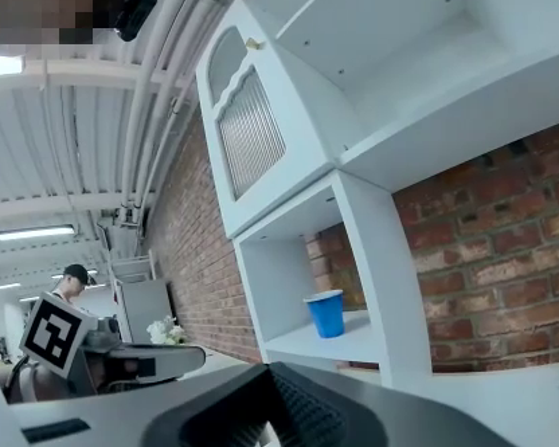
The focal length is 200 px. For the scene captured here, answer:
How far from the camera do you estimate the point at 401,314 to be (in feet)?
0.847

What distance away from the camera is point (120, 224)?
2613 millimetres

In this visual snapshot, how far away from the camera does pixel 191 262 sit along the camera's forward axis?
1.558 meters

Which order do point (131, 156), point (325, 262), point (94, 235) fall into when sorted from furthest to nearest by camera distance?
1. point (94, 235)
2. point (131, 156)
3. point (325, 262)

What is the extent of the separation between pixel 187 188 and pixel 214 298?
3.013ft

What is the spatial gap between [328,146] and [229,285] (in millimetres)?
1019

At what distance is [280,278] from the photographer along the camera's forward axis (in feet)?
1.595

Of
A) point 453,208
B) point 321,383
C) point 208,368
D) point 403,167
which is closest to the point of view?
point 321,383

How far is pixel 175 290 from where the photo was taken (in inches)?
78.41

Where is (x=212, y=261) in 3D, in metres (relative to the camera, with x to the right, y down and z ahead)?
(-0.434, 0.236, 1.255)

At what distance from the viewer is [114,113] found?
1506mm

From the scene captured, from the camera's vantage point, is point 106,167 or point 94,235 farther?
point 94,235

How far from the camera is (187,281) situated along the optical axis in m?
1.661

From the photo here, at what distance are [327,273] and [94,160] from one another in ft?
9.070

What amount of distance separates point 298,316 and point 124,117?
2295mm

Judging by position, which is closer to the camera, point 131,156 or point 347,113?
point 347,113

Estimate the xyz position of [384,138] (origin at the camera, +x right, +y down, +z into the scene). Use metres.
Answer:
(0.124, -0.104, 0.227)

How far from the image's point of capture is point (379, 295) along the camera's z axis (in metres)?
0.228

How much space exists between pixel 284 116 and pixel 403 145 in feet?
0.598

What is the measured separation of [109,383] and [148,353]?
0.172 feet

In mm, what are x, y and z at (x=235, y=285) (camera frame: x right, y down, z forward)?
(-241, 336, 1055)

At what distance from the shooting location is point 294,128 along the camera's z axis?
302 millimetres

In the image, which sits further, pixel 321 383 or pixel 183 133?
pixel 183 133
